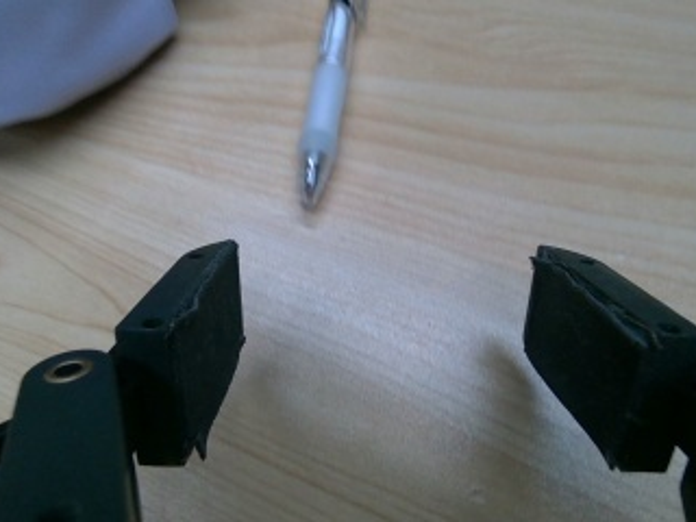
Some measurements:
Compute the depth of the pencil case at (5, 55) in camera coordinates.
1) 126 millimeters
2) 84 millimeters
1)
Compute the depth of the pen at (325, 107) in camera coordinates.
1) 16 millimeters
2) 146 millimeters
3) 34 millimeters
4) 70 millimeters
2)
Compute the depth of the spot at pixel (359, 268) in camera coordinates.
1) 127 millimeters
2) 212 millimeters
1)
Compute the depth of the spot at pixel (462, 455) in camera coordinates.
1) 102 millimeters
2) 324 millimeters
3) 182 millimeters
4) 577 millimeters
1)
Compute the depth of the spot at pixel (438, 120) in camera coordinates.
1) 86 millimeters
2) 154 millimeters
2)
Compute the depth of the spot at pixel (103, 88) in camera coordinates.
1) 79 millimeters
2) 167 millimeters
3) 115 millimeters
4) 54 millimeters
2)
